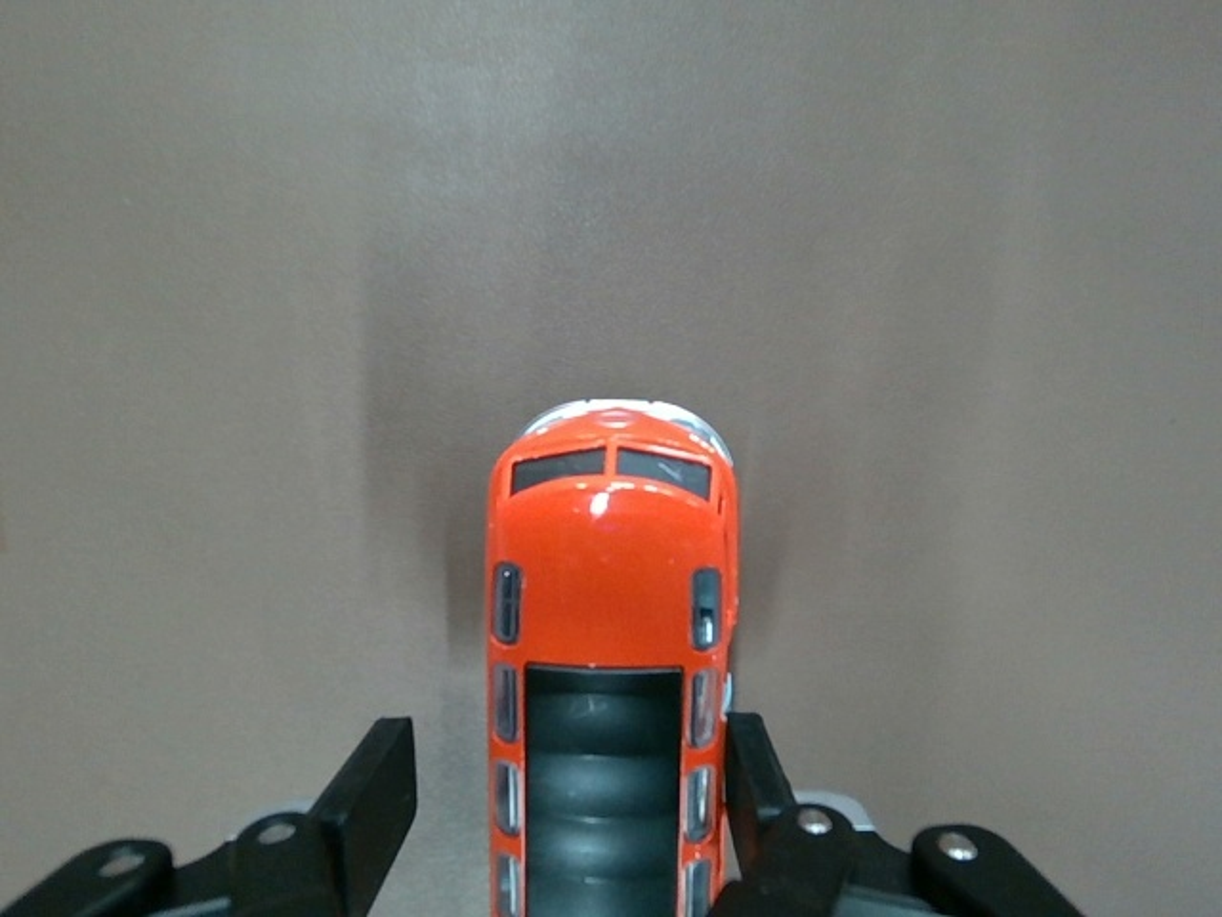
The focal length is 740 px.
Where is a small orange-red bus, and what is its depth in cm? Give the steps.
Location: (613, 501)
Edges: (489, 658), (728, 658)
Size in the image = 728 − 489 = 239 px
True size ≈ 4.1 cm
Distance from the camera = focal length × true size ÷ size in the image = 740 × 4.1 ÷ 239 = 12.7 cm
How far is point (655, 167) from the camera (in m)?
0.169
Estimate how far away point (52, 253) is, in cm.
17.0
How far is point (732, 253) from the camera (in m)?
0.171
